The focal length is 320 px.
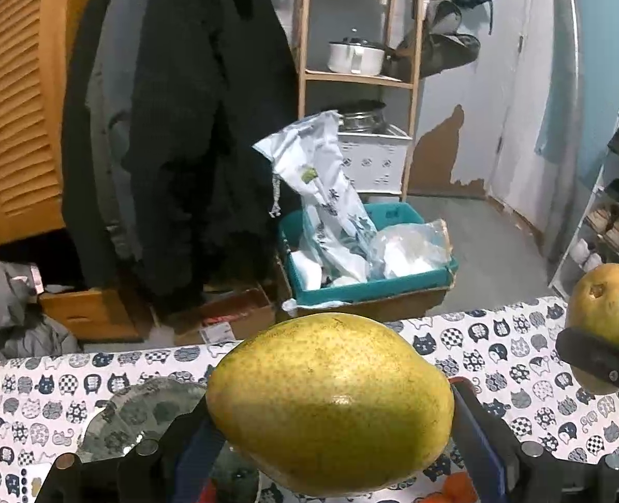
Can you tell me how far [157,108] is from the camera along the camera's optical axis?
0.457m

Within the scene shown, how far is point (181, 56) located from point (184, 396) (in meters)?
0.535

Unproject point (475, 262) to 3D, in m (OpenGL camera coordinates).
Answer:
(0.737, -0.032, -1.280)

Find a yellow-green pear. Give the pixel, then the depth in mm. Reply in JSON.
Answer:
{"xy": [330, 404], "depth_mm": 72}

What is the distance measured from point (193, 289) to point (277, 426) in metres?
0.862

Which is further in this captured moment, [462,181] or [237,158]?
[462,181]

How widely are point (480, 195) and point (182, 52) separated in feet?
6.309

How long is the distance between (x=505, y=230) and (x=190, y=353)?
171.5cm

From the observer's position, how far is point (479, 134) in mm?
1600

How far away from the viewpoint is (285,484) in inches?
3.01

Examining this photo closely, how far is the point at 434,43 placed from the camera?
2.269 feet

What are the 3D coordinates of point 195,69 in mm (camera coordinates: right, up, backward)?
(-203, 327, -470)

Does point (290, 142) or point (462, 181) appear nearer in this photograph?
point (290, 142)

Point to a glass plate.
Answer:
(144, 414)

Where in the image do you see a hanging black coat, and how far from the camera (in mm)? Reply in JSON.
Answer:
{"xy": [175, 130], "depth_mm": 479}

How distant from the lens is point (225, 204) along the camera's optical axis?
0.656 m

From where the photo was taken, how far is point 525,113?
1.411 m

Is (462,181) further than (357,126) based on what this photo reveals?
Yes

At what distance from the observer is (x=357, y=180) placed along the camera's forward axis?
816 millimetres

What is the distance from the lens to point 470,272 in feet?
4.005
